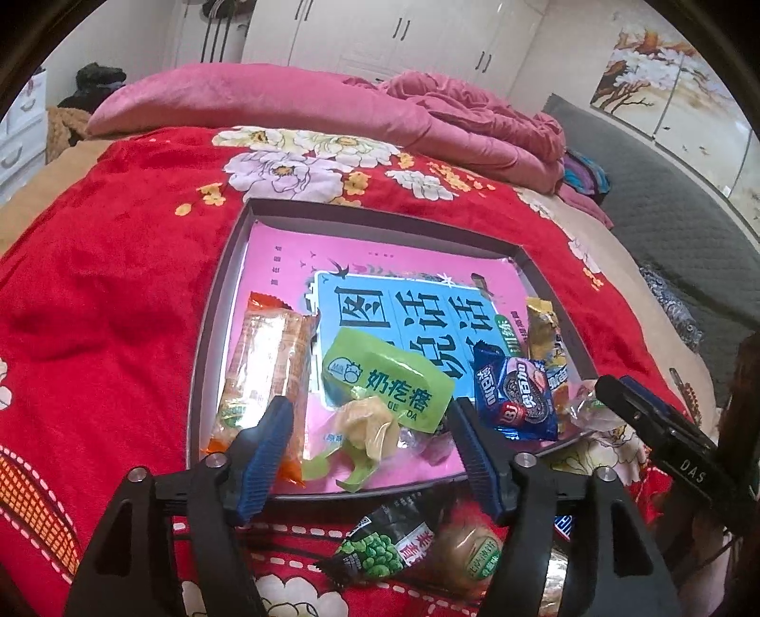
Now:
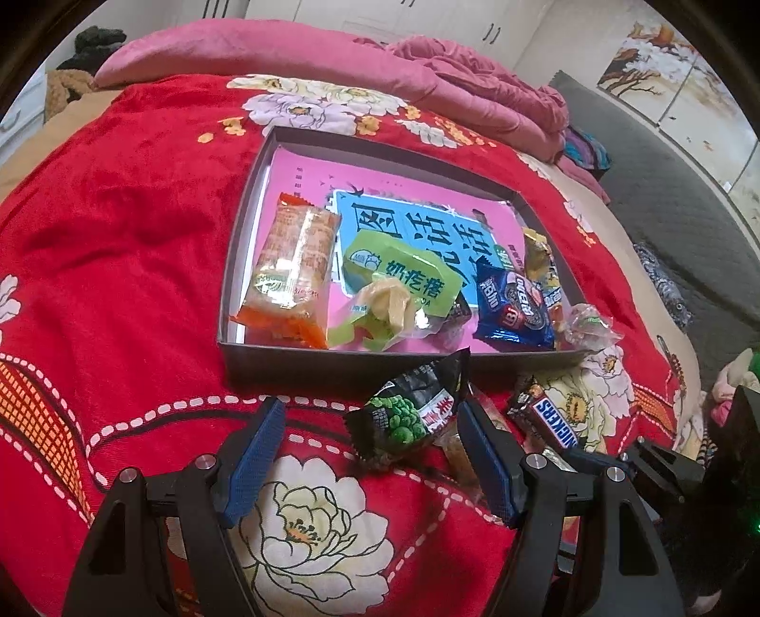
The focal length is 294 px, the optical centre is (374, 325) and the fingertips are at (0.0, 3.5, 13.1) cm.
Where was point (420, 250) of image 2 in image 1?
[406, 352]
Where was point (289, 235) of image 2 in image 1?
[257, 353]
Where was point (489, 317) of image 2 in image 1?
[486, 415]
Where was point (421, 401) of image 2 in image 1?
[399, 535]
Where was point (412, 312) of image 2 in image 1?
[394, 435]
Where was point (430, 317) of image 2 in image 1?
[416, 433]
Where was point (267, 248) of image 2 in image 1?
[233, 372]
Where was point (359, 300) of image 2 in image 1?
[335, 427]
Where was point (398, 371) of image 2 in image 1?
[377, 504]
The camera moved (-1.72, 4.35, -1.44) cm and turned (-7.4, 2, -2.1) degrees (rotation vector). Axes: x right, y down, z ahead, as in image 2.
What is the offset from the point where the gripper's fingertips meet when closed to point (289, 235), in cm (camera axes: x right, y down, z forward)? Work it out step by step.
Same point in image 1: (257, 353)
Lens distortion: too large to triangulate
Estimated depth ≈ 15.3 cm
Right of the camera ≈ -4.7 cm
Down from the camera ≈ -5.0 cm
Offset = (right, down, depth) - fingertips = (-4.7, -5.0, 15.3) - (0.0, 3.5, 13.1) = (-4.7, -8.5, 2.2) cm
Between the fingers? no
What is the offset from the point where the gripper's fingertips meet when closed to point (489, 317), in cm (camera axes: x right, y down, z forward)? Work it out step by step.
Same point in image 1: (486, 415)
Lens distortion: too large to triangulate
Estimated depth ≈ 19.3 cm
Right of the camera ≈ 8.0 cm
Down from the camera ≈ -0.5 cm
Offset = (right, down, depth) - fingertips = (8.0, -0.5, 19.3) - (0.0, 3.5, 13.1) = (8.0, -4.0, 6.2) cm
Between the fingers? no
